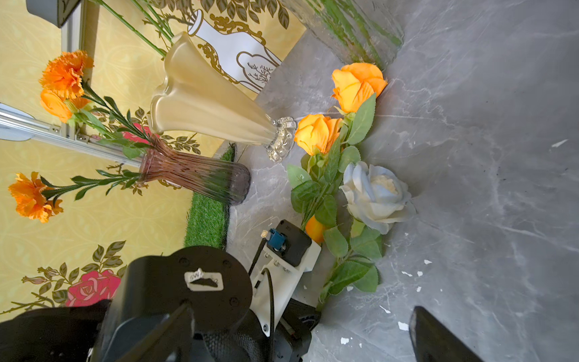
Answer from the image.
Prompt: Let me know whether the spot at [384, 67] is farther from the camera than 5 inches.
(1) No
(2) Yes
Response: 2

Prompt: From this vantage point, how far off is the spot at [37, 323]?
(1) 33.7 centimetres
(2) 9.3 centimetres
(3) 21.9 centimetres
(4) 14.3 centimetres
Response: 4

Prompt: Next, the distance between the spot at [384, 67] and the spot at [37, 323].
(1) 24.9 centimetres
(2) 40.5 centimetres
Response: 2

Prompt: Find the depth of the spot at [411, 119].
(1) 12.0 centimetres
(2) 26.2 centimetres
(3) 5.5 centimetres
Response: 2

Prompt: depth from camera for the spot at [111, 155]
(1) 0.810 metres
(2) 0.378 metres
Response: 1

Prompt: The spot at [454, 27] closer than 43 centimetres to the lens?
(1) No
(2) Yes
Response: 2

